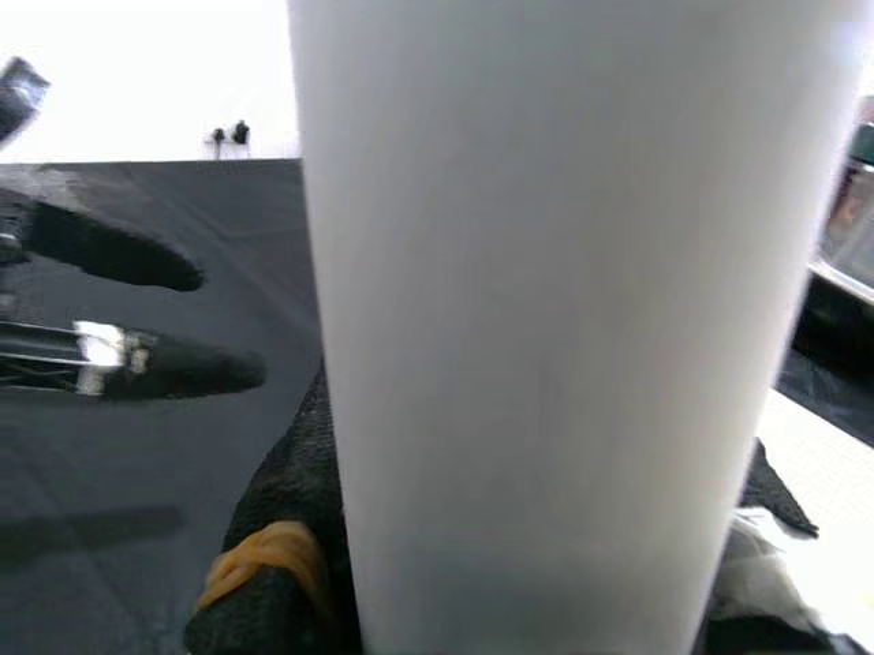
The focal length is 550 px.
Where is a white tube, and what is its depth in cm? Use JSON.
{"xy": [568, 197], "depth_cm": 4.3}
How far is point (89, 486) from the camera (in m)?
0.24
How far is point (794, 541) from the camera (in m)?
0.06
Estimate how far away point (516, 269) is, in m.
0.04
